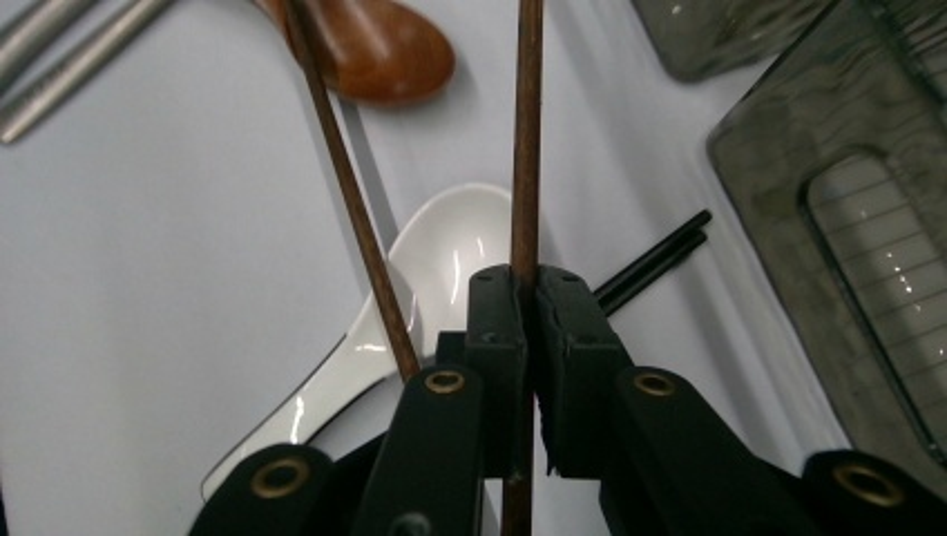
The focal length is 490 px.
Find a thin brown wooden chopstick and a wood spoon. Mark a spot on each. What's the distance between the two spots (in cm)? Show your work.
Thin brown wooden chopstick: at (391, 320), depth ~ 14.9 cm
Wood spoon: at (385, 50), depth ~ 16.4 cm
Difference in the image plane ~ 9.0 cm
Depth difference = 16.4 - 14.9 = 1.5 cm
Total distance = sqrt(difference in the image plane**2 + depth difference**2) = sqrt(9.0**2 + 1.5**2) = 9.1 cm
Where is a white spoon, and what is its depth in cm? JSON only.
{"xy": [452, 242], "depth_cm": 15.3}
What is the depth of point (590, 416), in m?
0.07
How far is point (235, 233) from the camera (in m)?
0.17
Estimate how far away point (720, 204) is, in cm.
16.9
